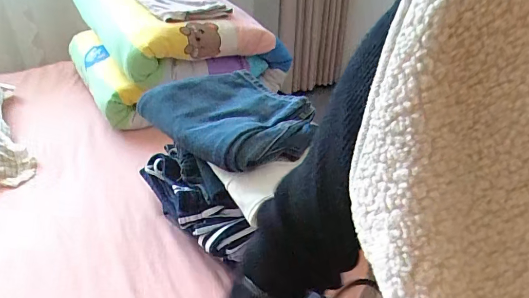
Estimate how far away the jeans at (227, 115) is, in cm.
65.7
